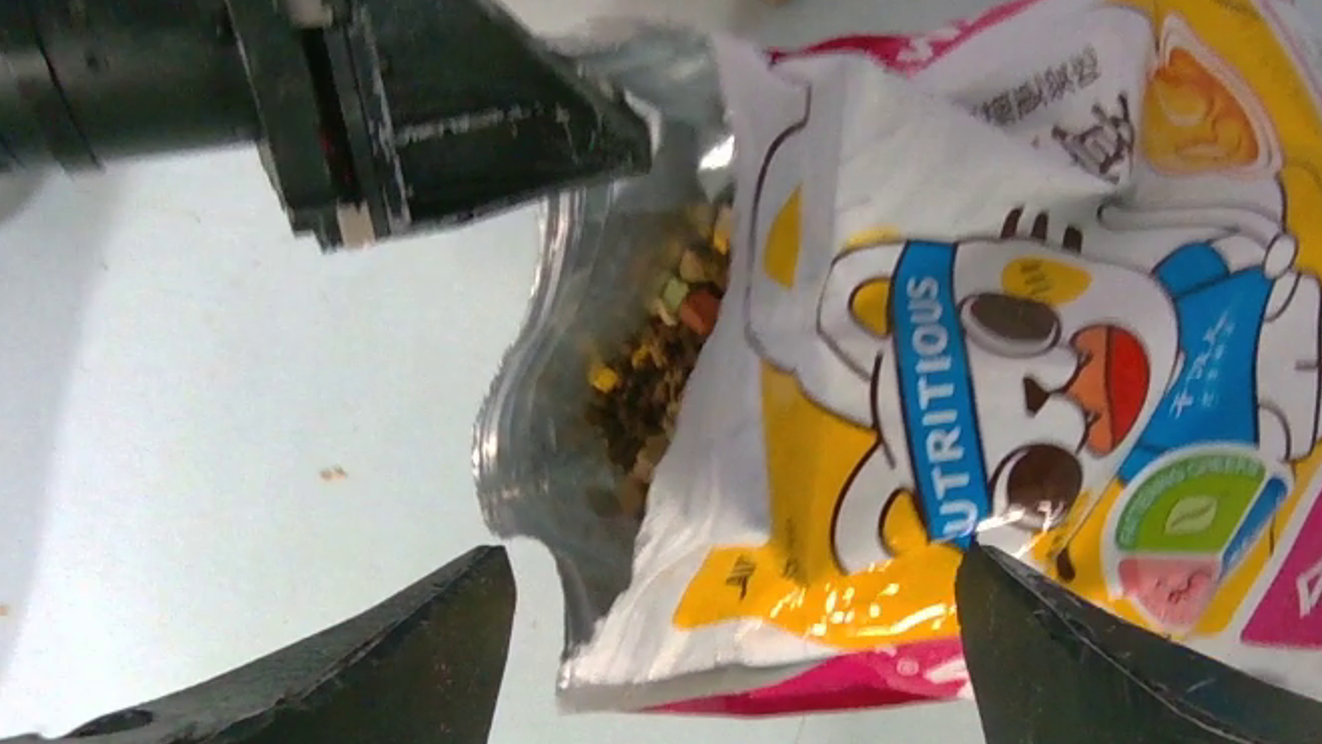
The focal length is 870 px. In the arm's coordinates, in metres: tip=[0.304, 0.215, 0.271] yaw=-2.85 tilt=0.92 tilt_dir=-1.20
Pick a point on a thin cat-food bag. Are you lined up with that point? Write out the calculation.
Thin cat-food bag: at (1046, 357)
Spot straight below the gripper: (765, 542)
Gap right in the image ≈ 0.073 m
Gap up in the image ≈ 0.048 m
Image right, in the arm's axes = (cos(yaw), sin(yaw)) = (cos(-2.85), sin(-2.85)) = (-0.958, -0.287)
Image up, in the arm's axes = (-sin(yaw), cos(yaw)) = (0.287, -0.958)
Move = gap right · image right + gap up · image up = 0.073 · (-0.958, -0.287) + 0.048 · (0.287, -0.958) = (-0.056, -0.067) m
Target = tip + move = (0.304, 0.215) + (-0.056, -0.067) = (0.248, 0.148) m
Distance to move = √((-0.056)² + (-0.067)²) = 0.087 m
Lined up (within 0.02 m)? 0.087 ≥ 0.02, so no
